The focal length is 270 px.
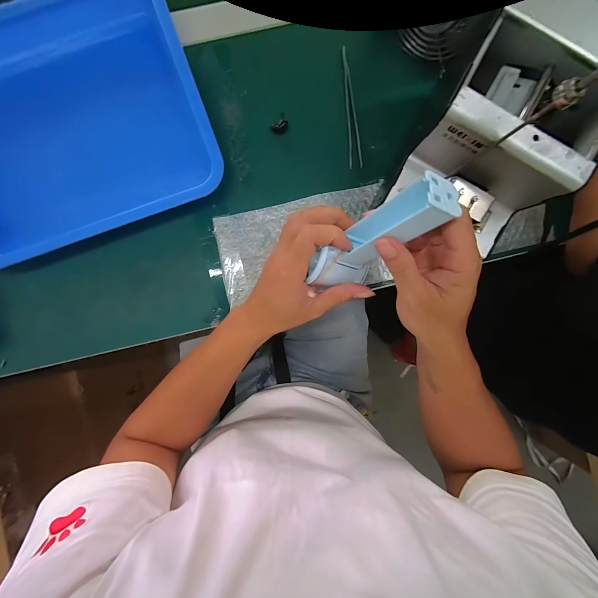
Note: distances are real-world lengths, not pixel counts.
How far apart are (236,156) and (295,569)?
0.40 metres

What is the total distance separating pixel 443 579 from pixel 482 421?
157 millimetres

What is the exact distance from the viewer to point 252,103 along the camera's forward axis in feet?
1.10

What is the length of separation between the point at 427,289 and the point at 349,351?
0.941ft

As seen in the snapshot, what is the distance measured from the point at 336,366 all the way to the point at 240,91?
1.406 feet

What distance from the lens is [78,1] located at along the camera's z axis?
29.9cm

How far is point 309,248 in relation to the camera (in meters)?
0.23

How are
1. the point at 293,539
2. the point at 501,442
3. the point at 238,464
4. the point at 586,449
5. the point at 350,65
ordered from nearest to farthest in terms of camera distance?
the point at 293,539, the point at 238,464, the point at 501,442, the point at 350,65, the point at 586,449

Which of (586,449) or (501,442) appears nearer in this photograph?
(501,442)

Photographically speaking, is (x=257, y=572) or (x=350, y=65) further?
(x=350, y=65)

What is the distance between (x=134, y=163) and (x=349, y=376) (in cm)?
52.3

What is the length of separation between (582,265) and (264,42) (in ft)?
1.56

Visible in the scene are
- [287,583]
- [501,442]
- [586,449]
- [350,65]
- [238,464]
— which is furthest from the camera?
[586,449]

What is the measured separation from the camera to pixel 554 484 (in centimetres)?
117.0

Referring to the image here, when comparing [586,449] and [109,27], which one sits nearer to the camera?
[109,27]

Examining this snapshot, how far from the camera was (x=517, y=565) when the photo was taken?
189 mm

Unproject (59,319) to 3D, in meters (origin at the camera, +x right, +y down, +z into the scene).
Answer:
(-0.318, 0.028, 0.355)

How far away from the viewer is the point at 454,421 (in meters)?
0.28

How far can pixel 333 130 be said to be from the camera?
1.113 ft

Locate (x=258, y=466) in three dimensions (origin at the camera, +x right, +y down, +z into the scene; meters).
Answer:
(-0.038, 0.156, 0.249)

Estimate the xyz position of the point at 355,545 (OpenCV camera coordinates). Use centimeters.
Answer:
(3.9, 17.1, 18.6)

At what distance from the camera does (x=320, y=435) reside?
1.070 ft

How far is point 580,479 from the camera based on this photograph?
112.7cm
